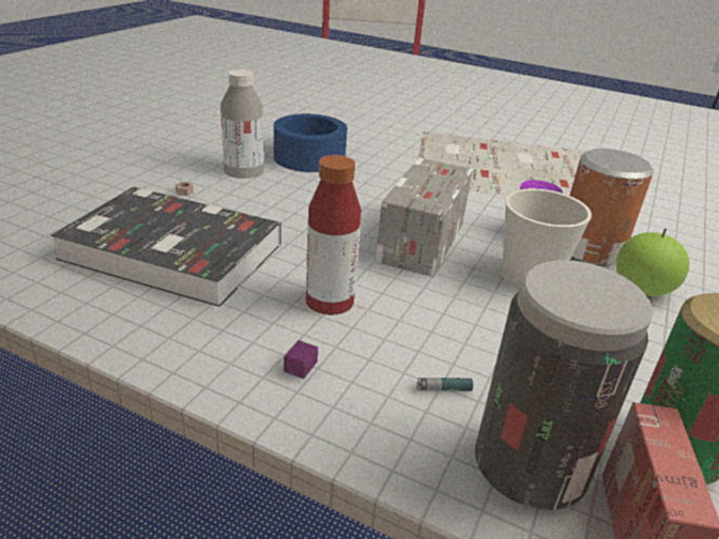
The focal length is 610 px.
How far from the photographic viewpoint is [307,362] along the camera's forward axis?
484mm

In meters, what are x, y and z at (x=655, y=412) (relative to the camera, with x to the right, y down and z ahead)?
(0.184, 0.089, 0.384)

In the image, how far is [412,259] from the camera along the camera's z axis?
62.8 cm

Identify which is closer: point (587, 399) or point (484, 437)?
point (587, 399)

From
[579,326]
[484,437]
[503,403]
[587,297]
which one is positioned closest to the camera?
[579,326]

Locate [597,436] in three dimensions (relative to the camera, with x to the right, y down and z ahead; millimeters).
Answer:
(141, 99, 364)

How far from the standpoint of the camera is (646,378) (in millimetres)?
520

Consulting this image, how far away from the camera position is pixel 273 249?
0.652 meters

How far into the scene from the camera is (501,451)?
390 mm

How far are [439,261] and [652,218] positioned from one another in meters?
0.331

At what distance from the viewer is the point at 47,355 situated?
1.658ft

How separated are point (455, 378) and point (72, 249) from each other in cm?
38.7

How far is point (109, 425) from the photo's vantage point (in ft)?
4.626

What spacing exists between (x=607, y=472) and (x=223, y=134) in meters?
0.587

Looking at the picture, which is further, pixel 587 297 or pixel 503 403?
pixel 503 403

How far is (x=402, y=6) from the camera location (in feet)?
8.069

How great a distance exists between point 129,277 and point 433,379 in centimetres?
30.7
